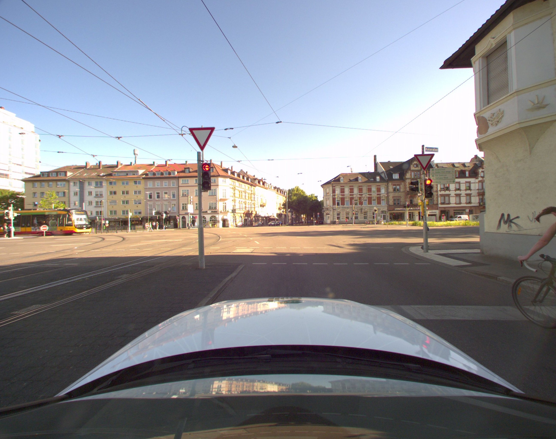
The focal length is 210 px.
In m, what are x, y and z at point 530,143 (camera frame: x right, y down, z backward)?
(7.27, -2.15, -6.09)

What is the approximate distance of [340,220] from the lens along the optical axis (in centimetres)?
5735

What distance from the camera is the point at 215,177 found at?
5812 centimetres

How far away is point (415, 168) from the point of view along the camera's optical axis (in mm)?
56530

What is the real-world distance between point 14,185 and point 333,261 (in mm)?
121287

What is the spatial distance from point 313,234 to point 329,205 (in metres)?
46.8

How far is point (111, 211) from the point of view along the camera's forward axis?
58662 millimetres

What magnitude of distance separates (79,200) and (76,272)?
73472mm

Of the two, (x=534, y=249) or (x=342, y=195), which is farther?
(x=342, y=195)

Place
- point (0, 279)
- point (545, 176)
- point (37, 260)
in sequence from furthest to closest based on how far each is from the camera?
point (37, 260)
point (545, 176)
point (0, 279)

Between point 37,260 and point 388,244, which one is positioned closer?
point 37,260

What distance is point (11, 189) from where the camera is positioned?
245 feet

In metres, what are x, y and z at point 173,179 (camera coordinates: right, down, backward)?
(-30.29, -10.73, -58.37)

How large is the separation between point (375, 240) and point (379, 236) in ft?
10.2

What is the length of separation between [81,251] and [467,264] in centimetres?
1679

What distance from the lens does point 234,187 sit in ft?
205

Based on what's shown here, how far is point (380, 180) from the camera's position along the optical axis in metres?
57.6

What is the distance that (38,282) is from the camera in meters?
5.05

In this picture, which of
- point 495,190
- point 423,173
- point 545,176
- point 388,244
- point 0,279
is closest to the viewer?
point 0,279

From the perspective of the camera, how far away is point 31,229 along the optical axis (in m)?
26.7

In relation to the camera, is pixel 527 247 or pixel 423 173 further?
pixel 423 173

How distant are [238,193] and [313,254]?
59.0m

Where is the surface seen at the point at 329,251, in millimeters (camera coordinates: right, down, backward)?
(2176, 1500, -9565)
